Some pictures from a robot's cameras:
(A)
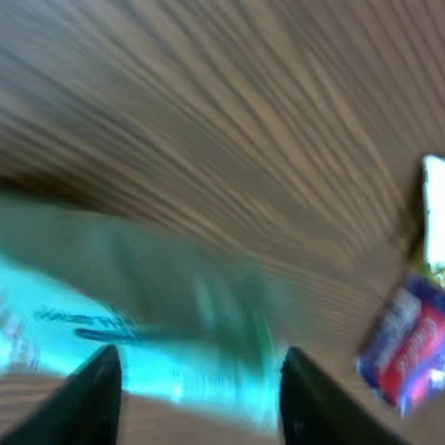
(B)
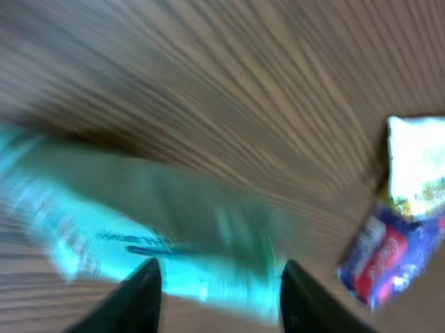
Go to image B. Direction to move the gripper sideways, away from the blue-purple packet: left.
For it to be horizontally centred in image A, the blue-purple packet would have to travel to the left.
